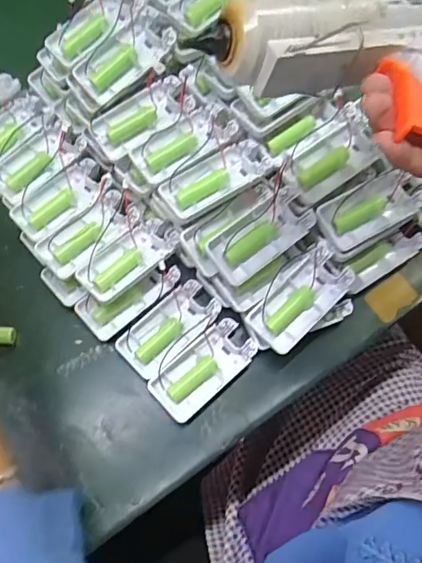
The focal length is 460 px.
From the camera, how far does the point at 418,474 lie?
0.949 feet

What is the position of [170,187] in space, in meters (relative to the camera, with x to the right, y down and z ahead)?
(-0.036, -0.081, 0.408)

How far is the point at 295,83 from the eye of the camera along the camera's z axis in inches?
10.16

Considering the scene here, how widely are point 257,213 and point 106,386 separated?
19.8cm

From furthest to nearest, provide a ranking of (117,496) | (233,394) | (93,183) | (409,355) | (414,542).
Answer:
1. (409,355)
2. (93,183)
3. (233,394)
4. (117,496)
5. (414,542)

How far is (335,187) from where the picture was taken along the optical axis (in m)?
0.416

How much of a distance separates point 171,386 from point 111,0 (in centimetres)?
37.1

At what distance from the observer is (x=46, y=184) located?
43.4cm

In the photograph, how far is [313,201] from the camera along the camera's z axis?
41.7 centimetres

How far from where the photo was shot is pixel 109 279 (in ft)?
1.311

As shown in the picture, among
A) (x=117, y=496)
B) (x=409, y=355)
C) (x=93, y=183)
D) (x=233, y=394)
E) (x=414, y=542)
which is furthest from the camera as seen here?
(x=409, y=355)

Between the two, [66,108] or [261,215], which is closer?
[261,215]

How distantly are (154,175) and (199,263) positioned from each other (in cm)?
9.2

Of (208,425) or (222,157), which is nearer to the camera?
(208,425)

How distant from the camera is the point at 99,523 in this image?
34.2 cm

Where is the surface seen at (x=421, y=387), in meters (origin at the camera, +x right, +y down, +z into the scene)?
(0.265, 0.136, 0.600)

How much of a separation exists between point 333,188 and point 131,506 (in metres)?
0.314

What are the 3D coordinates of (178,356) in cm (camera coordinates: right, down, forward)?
(-2.9, 6.6, 39.8)

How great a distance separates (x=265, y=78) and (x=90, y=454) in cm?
30.0

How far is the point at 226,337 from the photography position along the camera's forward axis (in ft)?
1.339

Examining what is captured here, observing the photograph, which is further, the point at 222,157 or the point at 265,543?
the point at 265,543

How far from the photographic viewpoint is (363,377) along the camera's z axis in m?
0.600

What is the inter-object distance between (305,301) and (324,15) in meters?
0.210
